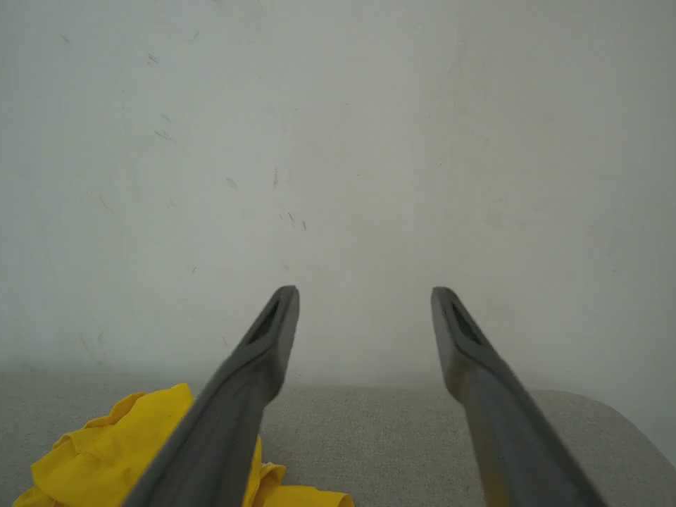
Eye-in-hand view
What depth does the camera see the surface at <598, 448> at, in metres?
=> About 0.34m.
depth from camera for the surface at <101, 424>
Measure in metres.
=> Estimated at 0.31m.
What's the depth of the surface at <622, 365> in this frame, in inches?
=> Around 19in.
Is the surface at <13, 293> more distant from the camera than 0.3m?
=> Yes
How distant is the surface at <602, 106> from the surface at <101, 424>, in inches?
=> Just about 24in.
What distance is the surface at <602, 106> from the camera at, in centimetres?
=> Around 37cm.
